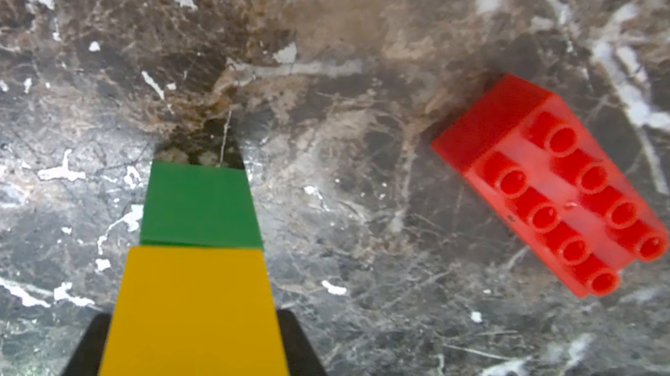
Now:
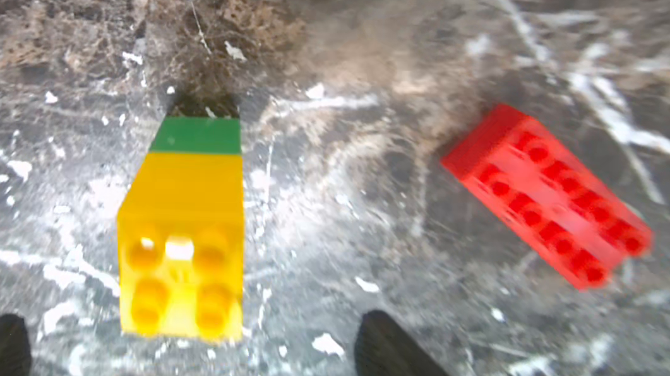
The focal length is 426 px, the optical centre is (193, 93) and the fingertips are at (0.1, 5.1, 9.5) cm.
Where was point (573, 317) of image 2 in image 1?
[555, 316]
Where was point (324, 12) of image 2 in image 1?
out of view
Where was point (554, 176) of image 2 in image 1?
[574, 169]
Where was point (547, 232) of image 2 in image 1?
[556, 234]
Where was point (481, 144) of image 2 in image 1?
[486, 127]
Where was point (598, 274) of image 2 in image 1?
[607, 282]
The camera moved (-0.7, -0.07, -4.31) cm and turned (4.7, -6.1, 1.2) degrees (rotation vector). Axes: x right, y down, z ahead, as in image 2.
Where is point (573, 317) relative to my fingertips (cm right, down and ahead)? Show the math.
Match in image 1: (555, 316)
Lens distortion: small
Corrected for the turn = (555, 316) rotated by (-4.7, 6.1, -1.2) degrees = (670, 381)
Parallax in x = 670 - 573 = 97 px
Pixels from centre = 670 - 193 = 477 px
Depth = (focal length * move right - pixels from centre * move ahead) / parallax = (426 * (-0.7) - 477 * (-4.31)) / 97 = (-298.2 - (-2055.87)) / 97 = 1757.67 / 97 = 18.1 cm
Right of the camera ≈ 16.2 cm
Down from the camera ≈ 8.9 cm
From the fingertips = (right, down, depth) - fingertips = (16.2, 8.9, 18.1) - (0.1, 5.1, 9.5) = (16.1, 3.8, 8.6) cm
Between the fingers? no
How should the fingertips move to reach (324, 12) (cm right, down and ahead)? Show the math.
Match in image 1: out of view, so can't triangulate
Depth ≈ 16.3 cm
Right of the camera ≈ 5.0 cm
Down from the camera ≈ -2.9 cm
From the fingertips = (right, down, depth) - fingertips = (5.0, -2.9, 16.3) - (0.1, 5.1, 9.5) = (4.9, -8.0, 6.8) cm
Between the fingers? no
